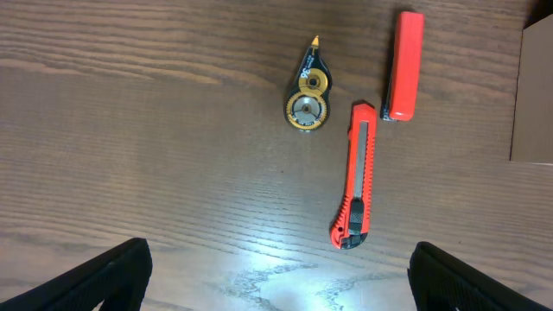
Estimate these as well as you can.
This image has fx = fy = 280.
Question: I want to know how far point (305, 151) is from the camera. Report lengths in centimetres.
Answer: Maybe 29.7 cm.

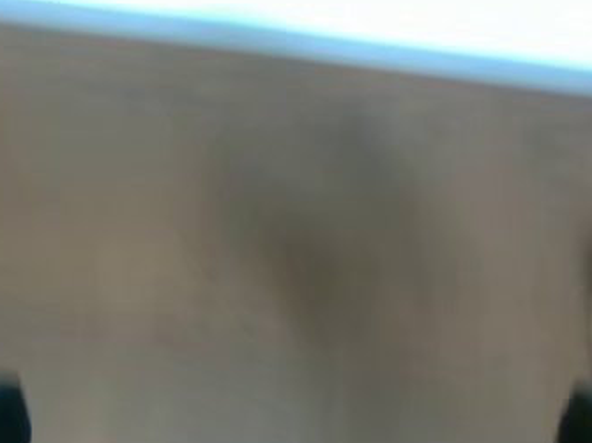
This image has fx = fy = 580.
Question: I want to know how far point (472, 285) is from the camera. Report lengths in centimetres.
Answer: Maybe 52.8 cm.

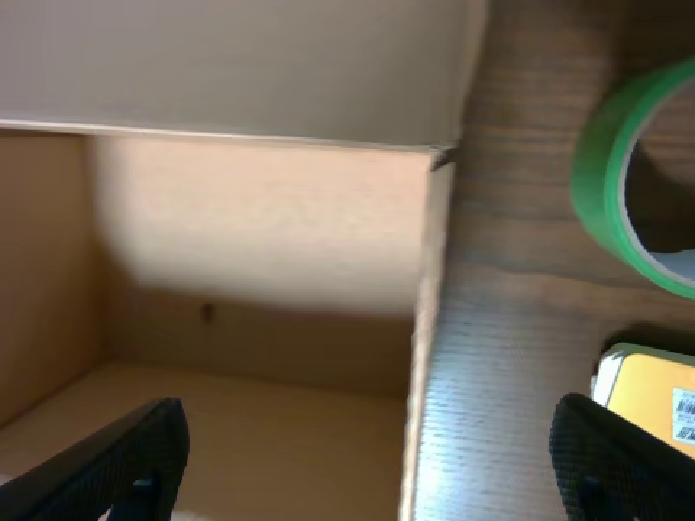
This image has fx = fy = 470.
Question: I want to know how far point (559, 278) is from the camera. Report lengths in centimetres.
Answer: Maybe 22.4 cm.

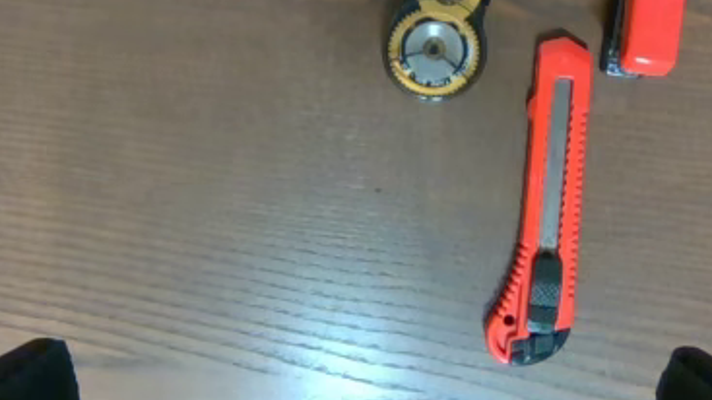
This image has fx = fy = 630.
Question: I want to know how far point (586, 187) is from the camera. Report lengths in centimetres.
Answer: Maybe 29.0 cm.

